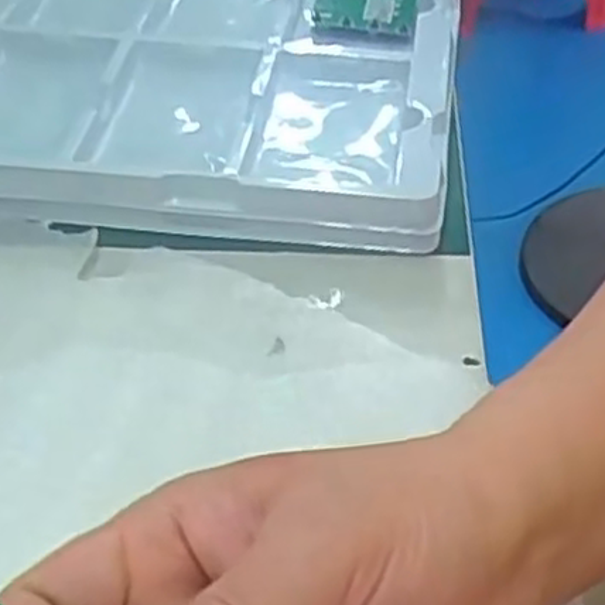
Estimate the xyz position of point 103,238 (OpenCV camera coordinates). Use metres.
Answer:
(-0.086, -0.028, 0.417)

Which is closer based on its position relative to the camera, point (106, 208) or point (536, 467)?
point (536, 467)

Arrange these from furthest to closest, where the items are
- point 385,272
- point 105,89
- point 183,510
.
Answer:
point 105,89 → point 385,272 → point 183,510

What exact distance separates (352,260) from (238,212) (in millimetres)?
53

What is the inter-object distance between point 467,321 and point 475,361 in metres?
0.022

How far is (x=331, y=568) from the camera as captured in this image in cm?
18.8

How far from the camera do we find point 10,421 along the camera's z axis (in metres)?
0.340

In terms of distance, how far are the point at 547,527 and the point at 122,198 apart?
23.9cm

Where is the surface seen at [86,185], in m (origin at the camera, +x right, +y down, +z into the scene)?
(-0.091, -0.049, 0.409)

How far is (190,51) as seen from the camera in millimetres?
488

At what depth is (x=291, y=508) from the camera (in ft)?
0.650

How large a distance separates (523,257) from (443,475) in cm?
135.6

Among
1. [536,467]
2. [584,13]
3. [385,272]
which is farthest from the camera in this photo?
[584,13]

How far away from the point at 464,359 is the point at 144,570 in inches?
7.50

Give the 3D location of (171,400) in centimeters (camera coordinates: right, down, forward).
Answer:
(-4.8, 3.6, 34.9)

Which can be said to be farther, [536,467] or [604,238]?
[604,238]

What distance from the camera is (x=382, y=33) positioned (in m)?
0.511

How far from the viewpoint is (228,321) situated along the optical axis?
0.377 meters

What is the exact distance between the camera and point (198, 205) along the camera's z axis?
0.410 m

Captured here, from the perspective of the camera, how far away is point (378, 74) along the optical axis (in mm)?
482

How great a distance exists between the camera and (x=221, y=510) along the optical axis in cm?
21.6

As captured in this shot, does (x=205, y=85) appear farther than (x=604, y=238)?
No

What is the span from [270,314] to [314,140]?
0.360 ft
